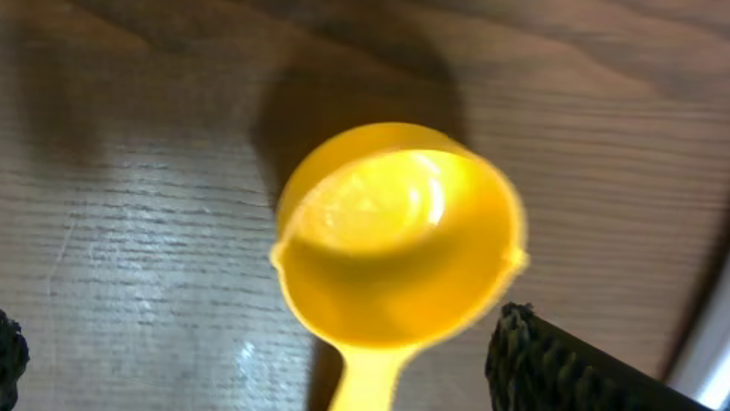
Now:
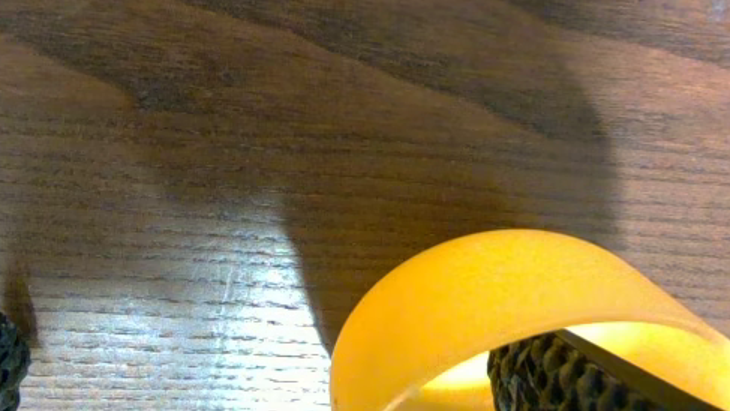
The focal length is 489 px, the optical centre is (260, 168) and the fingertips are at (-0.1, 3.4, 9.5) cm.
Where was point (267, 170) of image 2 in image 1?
[235, 94]
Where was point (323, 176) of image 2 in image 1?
[271, 99]
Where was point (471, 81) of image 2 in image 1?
[363, 38]
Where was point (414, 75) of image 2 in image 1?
[327, 34]
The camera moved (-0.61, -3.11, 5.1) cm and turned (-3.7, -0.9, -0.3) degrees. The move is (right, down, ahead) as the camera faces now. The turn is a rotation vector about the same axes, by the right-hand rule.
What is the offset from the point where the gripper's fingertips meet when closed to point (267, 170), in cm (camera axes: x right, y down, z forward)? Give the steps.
Match in image 1: (235, 94)
Lens distortion: small
Without the rotation = (235, 94) rotated by (3.7, 0.9, 0.3) degrees = (243, 61)
Disparity in y = 61 − 170 = -109 px
Pixels from centre = 61 − 168 = -107 px
Depth = (focal length × move down − pixels from centre × move ahead) ÷ disparity = (489 × (-3.11) − (-107) × 5.1) ÷ (-109) = (-1520.79 − (-545.7)) ÷ (-109) = -975.09 ÷ (-109) = 8.9 cm
Right of the camera = (x − centre x) × depth ÷ focal length = (267 − 260) × 8.9 ÷ 489 = 0.1 cm
Down from the camera = (y − centre y) × depth ÷ focal length = (170 − 168) × 8.9 ÷ 489 = 0.0 cm
Offset = (right, down, depth) − fingertips = (0.1, 0.0, 8.9) − (-0.1, 3.4, 9.5) = (0.2, -3.4, -0.6) cm
Is that point where the fingertips would close? no
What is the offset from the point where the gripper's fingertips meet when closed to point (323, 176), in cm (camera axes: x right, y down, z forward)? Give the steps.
Match in image 1: (271, 99)
Lens distortion: small
Without the rotation = (271, 99) rotated by (3.7, 0.9, 0.3) degrees = (279, 66)
Disparity in y = 66 − 176 = -110 px
Pixels from centre = 66 − 168 = -102 px
Depth = (focal length × move down − pixels from centre × move ahead) ÷ disparity = (489 × (-3.11) − (-102) × 5.1) ÷ (-110) = (-1520.79 − (-520.2)) ÷ (-110) = -1000.59 ÷ (-110) = 9.1 cm
Right of the camera = (x − centre x) × depth ÷ focal length = (323 − 260) × 9.1 ÷ 489 = 1.2 cm
Down from the camera = (y − centre y) × depth ÷ focal length = (176 − 168) × 9.1 ÷ 489 = 0.1 cm
Offset = (right, down, depth) − fingertips = (1.2, 0.1, 9.1) − (-0.1, 3.4, 9.5) = (1.3, -3.3, -0.4) cm
Is that point where the fingertips would close? no
